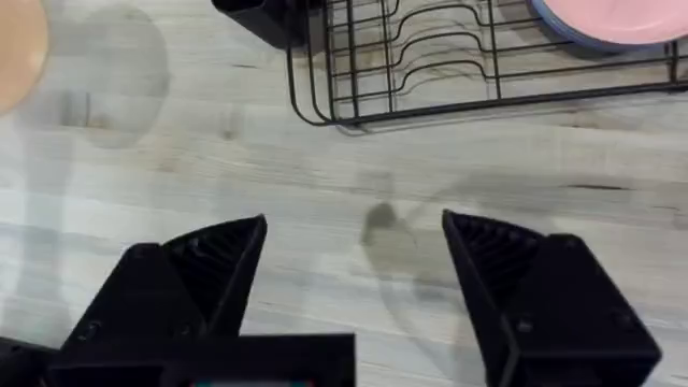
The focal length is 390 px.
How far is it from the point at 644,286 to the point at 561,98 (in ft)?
0.662

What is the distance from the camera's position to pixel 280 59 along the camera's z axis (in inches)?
18.27

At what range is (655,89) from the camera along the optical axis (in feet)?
1.255

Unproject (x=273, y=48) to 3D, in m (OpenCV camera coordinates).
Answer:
(-0.089, -0.165, 0.466)

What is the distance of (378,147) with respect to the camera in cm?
43.8

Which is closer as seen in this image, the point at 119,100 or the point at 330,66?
the point at 330,66

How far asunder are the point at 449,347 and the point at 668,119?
315mm

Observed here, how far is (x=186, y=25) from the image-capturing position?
0.489 meters

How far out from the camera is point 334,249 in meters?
0.444

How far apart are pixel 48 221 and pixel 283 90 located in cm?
36.1

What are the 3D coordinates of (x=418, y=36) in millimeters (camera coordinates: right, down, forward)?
(77, -167, 431)

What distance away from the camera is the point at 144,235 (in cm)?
49.1

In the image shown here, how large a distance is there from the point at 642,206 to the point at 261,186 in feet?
1.310

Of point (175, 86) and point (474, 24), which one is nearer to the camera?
point (474, 24)

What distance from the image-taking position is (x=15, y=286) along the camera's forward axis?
52.4 centimetres

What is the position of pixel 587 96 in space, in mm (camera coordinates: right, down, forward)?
(238, -92, 392)

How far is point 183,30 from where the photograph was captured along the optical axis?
49.0cm

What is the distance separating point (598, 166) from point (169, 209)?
0.483 meters

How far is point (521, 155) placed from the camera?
409mm

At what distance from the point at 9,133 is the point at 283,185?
1.311 feet

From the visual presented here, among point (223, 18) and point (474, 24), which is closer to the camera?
point (474, 24)
